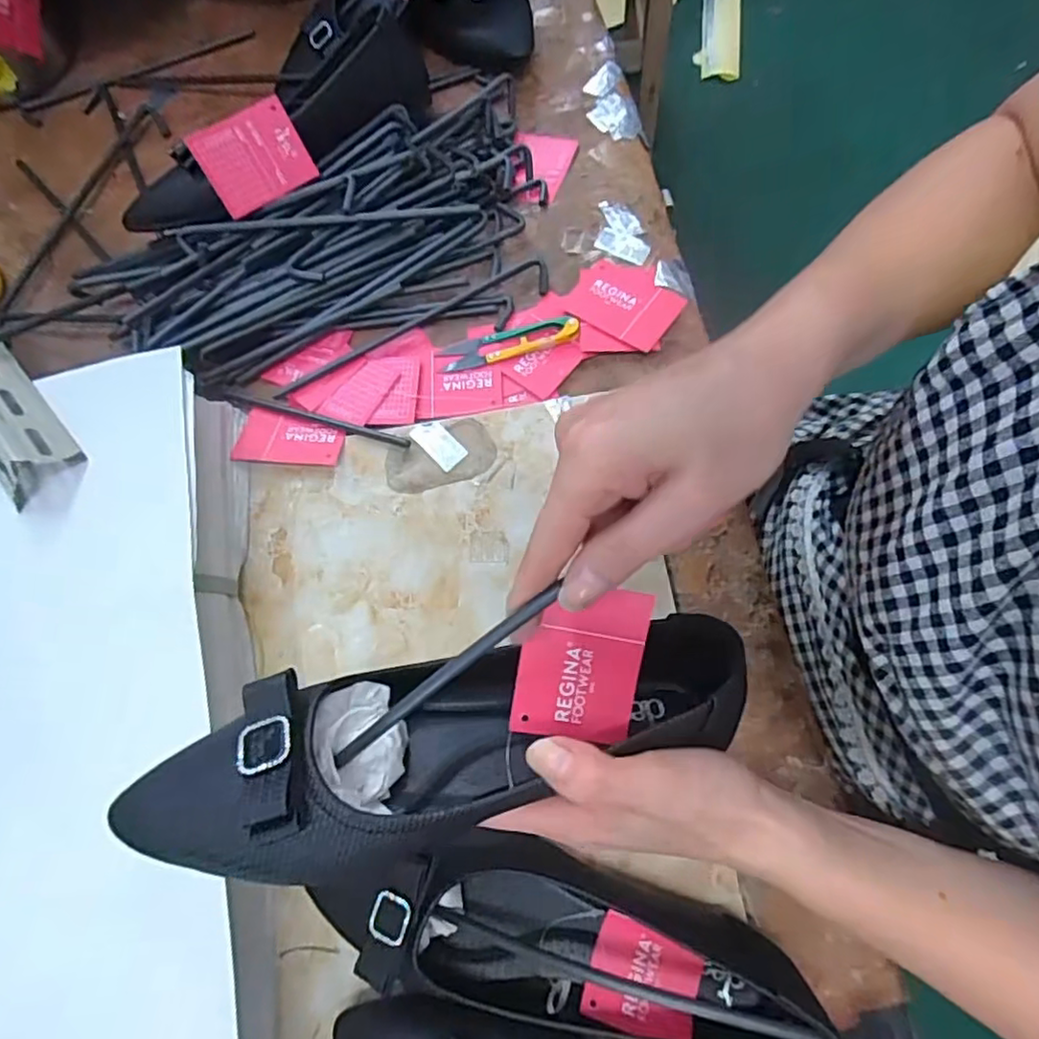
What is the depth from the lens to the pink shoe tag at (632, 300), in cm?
45.8
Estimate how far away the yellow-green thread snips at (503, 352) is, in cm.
45.2
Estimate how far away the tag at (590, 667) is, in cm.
28.8
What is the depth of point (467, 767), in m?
0.23
